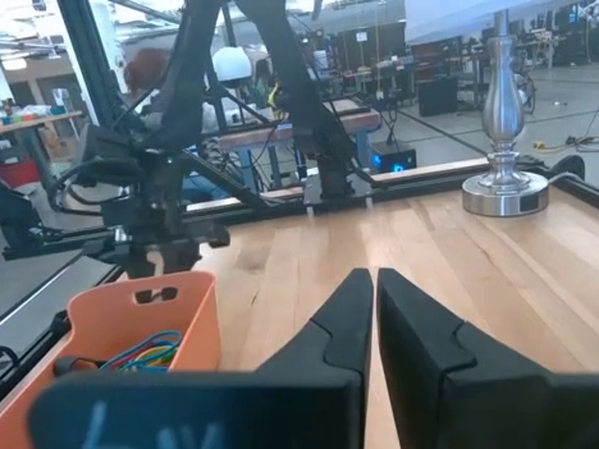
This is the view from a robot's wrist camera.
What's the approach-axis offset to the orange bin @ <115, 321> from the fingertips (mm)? 252 mm
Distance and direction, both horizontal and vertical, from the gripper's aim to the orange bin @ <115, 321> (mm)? 223 mm to the left, 173 mm down
